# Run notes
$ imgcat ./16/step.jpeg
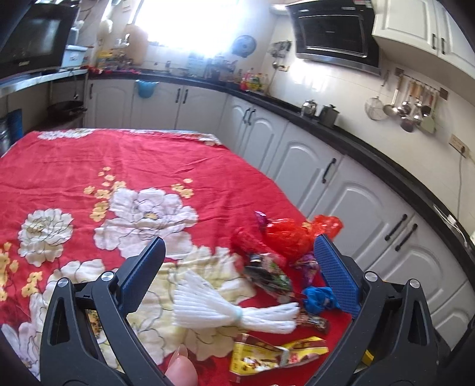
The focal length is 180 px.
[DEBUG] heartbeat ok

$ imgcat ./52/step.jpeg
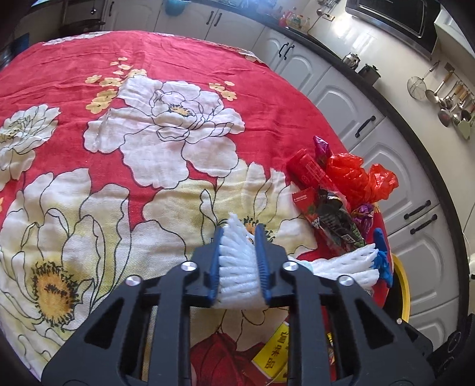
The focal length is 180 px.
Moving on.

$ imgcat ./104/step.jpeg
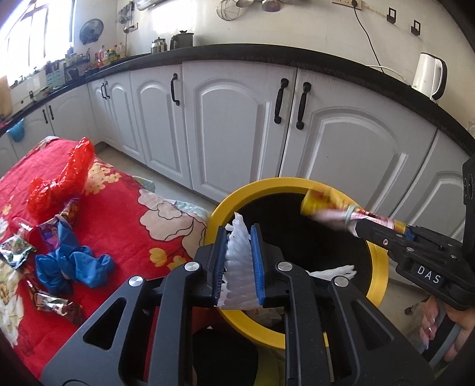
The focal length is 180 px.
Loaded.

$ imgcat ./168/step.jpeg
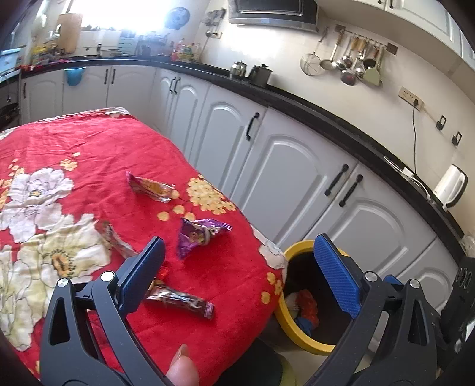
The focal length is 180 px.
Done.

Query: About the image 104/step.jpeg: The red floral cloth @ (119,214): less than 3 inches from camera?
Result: nope
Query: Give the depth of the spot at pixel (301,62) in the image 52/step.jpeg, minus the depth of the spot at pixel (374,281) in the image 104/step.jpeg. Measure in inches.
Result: 26.6 inches
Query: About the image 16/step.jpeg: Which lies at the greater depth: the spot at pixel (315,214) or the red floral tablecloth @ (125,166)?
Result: the spot at pixel (315,214)
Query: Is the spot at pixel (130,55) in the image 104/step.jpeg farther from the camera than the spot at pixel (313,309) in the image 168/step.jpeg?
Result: yep
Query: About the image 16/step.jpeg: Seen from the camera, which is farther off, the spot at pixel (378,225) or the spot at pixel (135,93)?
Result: the spot at pixel (135,93)
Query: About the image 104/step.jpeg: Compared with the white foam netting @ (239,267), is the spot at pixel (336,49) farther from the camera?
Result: yep
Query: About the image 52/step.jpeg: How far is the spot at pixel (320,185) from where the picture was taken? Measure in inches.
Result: 7.2 inches
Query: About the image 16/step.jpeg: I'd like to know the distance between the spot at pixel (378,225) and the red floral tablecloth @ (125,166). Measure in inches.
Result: 33.2 inches
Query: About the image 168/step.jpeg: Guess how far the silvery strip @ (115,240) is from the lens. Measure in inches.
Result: 6.5 inches
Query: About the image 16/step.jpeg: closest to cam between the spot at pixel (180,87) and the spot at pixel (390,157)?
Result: the spot at pixel (390,157)
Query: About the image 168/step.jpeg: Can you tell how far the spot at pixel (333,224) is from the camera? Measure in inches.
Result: 22.8 inches
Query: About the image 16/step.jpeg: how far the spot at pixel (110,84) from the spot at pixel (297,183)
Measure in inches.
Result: 60.4 inches
